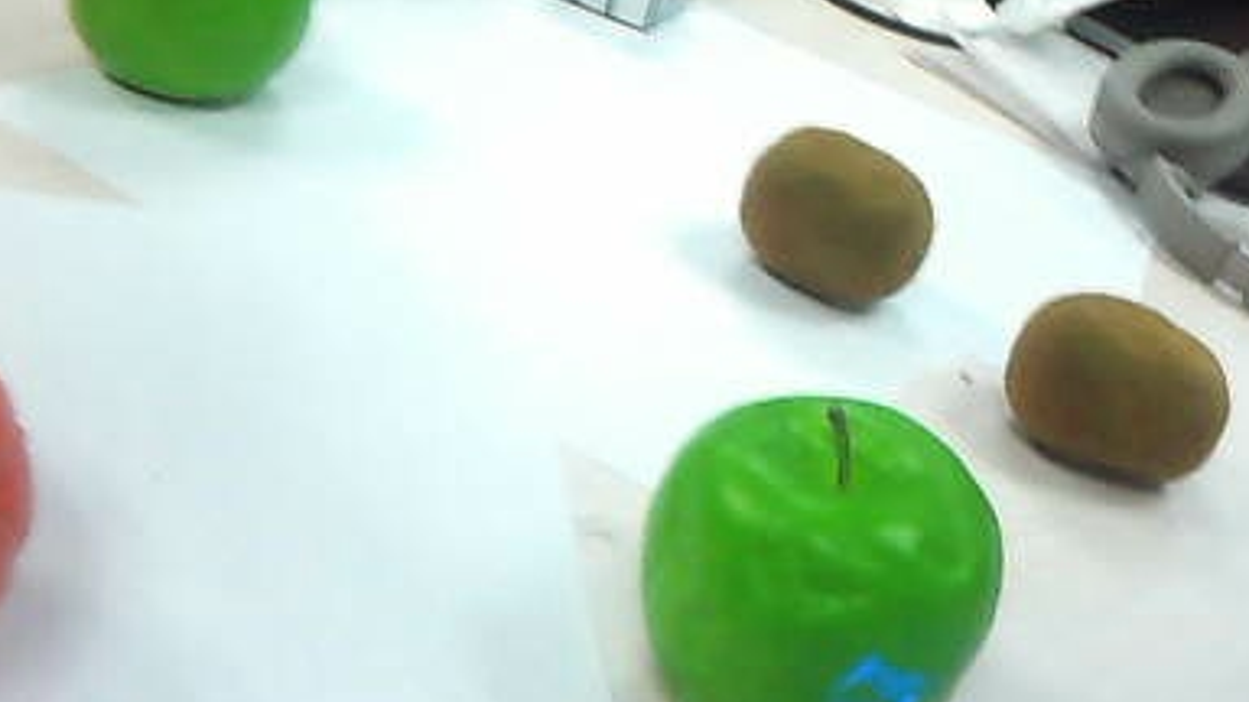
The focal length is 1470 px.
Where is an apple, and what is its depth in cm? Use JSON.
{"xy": [821, 541], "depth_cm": 29.9}
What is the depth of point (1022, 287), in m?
0.591
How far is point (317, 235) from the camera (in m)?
0.468
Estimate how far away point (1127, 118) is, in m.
0.711
